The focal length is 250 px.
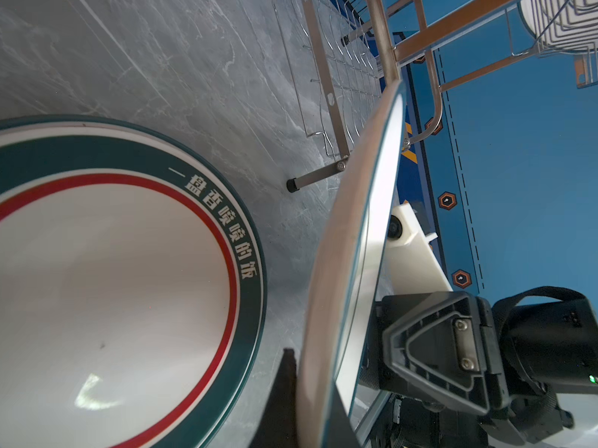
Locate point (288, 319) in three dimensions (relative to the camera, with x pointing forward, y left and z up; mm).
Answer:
(283, 11, -100)

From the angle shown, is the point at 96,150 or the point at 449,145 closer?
the point at 96,150

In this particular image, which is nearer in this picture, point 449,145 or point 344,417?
point 344,417

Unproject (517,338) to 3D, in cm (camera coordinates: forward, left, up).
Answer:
(16.3, -14.4, -7.1)

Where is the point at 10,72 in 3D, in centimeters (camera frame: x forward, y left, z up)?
(14.1, 15.8, 7.8)

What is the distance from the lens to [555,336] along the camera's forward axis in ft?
0.498

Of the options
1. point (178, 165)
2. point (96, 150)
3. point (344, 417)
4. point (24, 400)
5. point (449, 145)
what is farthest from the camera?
point (449, 145)

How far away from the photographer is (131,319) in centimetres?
14.5

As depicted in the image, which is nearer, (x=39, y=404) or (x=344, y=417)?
(x=344, y=417)

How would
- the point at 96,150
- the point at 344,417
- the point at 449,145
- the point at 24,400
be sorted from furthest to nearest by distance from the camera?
the point at 449,145 → the point at 96,150 → the point at 24,400 → the point at 344,417

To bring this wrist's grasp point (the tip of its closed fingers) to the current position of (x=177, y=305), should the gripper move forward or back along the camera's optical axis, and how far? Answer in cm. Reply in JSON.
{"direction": "forward", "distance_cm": 6.8}

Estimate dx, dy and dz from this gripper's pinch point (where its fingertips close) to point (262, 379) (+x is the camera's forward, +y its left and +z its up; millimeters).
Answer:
(147, 37, -90)

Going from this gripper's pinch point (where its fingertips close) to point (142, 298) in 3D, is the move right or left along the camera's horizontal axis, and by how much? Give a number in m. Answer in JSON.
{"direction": "left", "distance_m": 0.095}

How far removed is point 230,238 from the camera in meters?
0.201

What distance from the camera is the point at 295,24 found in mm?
385

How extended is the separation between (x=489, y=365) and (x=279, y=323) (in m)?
0.184

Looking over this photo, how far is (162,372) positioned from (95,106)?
6.50 inches

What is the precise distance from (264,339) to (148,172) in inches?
6.93

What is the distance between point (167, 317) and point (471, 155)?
746 mm

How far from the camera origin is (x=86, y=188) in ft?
0.456

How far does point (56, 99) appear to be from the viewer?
0.154 metres

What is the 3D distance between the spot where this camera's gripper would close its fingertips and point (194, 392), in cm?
11.1

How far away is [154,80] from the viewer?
0.665ft

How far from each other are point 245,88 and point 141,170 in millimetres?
171

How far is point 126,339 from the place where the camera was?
14.1 centimetres

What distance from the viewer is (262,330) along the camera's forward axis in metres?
0.211

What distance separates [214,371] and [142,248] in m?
0.091
